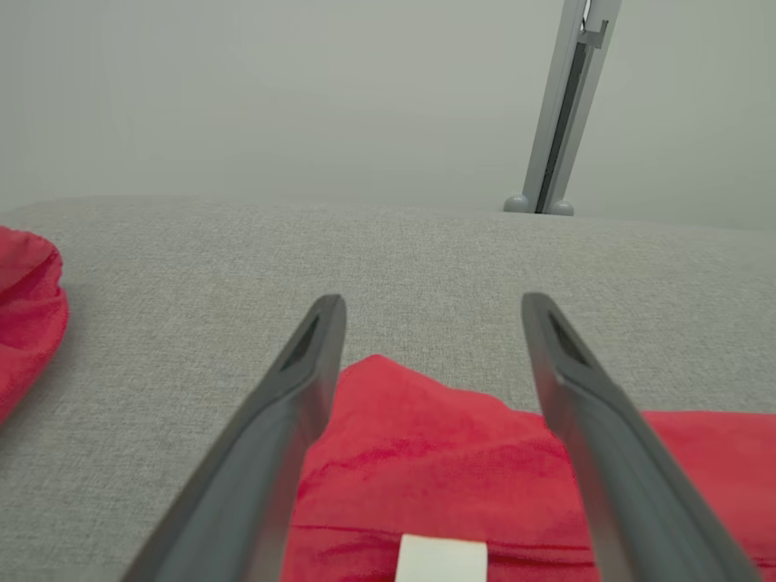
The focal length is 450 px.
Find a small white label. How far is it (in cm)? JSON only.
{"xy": [427, 557], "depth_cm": 12.8}
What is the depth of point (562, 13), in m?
0.579
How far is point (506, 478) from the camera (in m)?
0.150
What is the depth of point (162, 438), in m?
0.181
